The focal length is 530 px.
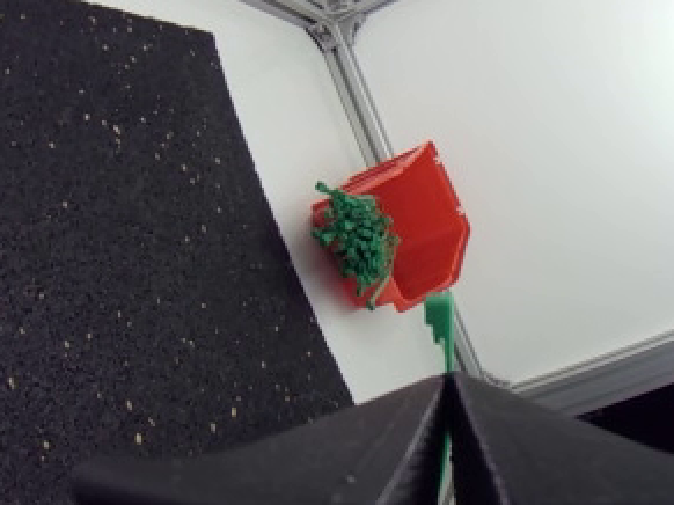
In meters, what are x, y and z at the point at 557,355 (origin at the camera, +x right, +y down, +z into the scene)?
(0.362, 0.175, 0.809)

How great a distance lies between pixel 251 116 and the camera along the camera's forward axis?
556 millimetres

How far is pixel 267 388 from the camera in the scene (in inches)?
15.94

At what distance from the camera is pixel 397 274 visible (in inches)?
26.65

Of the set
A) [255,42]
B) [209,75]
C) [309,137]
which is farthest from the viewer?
[309,137]

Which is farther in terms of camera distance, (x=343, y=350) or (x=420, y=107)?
(x=420, y=107)

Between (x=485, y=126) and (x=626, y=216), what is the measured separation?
267 mm

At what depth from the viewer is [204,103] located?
0.464 meters

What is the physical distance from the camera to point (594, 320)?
774 millimetres

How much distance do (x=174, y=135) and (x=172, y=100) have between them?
3.4cm

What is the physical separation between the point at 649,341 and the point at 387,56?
2.100 feet

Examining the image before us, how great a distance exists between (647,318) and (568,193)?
0.248m

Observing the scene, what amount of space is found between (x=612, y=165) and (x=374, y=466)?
79.9 cm

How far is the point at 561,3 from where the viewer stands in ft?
2.289

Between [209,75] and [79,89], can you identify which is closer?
[79,89]

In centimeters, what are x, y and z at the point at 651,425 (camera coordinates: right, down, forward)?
(128.0, 74.0, 181.7)

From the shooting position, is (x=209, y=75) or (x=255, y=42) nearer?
(x=209, y=75)

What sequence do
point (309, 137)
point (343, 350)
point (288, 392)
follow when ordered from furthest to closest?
point (309, 137)
point (343, 350)
point (288, 392)

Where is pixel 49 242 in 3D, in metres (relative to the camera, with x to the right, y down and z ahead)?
(-0.170, -0.006, 0.275)

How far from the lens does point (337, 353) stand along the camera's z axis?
0.540 meters

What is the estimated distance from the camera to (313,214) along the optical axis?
60.6 centimetres

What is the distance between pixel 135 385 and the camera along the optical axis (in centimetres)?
29.6

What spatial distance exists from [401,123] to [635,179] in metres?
0.387
